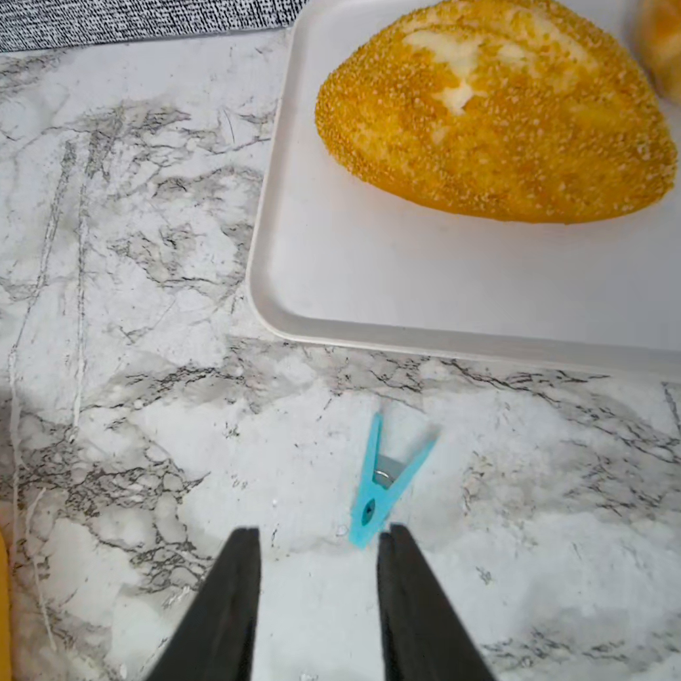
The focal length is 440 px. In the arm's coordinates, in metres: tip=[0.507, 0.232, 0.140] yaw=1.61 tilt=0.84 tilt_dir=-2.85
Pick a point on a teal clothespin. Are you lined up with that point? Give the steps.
Teal clothespin: at (388, 476)
Going straight down, the gripper lands at: (386, 515)
Offset right in the image ~ 0.001 m
Offset up in the image ~ 0.016 m
Image right, in the arm's axes = (cos(yaw), sin(yaw)) = (cos(1.61), sin(1.61)) = (-0.039, 0.999)
Image up, in the arm's axes = (-sin(yaw), cos(yaw)) = (-0.999, -0.039)
Move = offset right * image right + offset up * image up = 0.001 * (-0.039, 0.999) + 0.016 * (-0.999, -0.039) = (-0.016, 0.000) m
Target = tip + move = (0.507, 0.232) + (-0.016, 0.000) = (0.491, 0.232) m
Length of the move = sqrt((-0.016)**2 + 0.000**2) = 0.016 m
Lined up (within 0.02 m)? 0.016 < 0.02, so yes
